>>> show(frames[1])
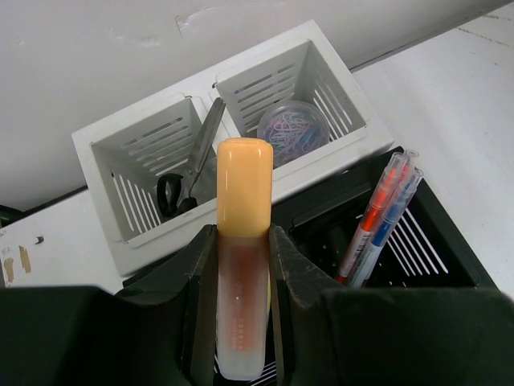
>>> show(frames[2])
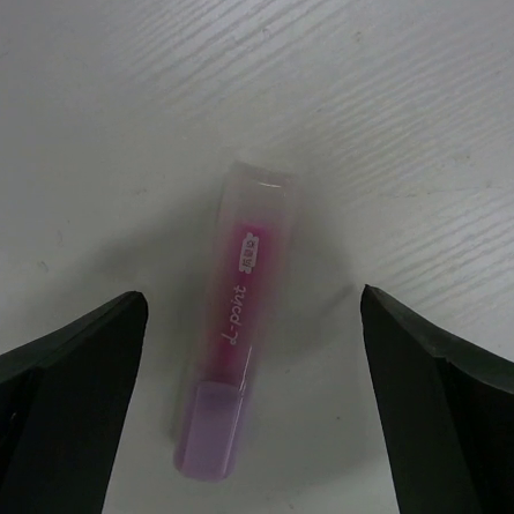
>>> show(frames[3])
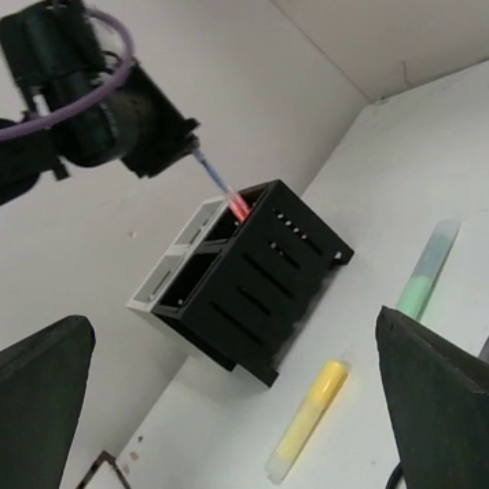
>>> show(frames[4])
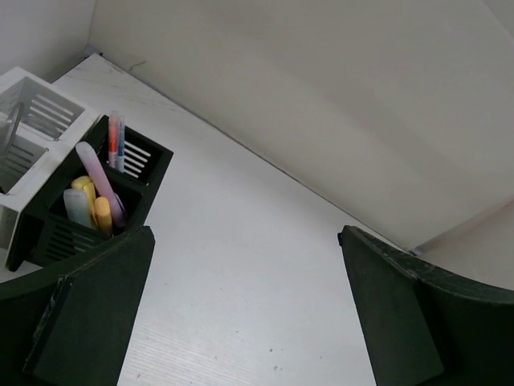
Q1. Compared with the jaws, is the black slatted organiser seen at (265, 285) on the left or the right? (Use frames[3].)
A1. Right.

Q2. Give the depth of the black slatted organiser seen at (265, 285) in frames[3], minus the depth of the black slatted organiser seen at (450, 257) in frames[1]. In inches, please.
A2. 16.0 inches.

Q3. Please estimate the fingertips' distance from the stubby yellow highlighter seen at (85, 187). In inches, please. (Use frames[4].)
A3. 10.9 inches.

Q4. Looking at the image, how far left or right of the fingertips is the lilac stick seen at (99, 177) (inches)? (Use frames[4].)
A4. 6.8 inches to the left.

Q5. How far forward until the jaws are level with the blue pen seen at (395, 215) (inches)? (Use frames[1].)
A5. 1.0 inches.

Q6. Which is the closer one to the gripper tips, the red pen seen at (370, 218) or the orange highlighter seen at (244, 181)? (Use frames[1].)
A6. The orange highlighter.

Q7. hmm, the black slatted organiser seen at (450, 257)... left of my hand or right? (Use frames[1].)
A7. Right.

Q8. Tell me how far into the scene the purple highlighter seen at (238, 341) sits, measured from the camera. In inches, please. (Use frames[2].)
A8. 6.0 inches.

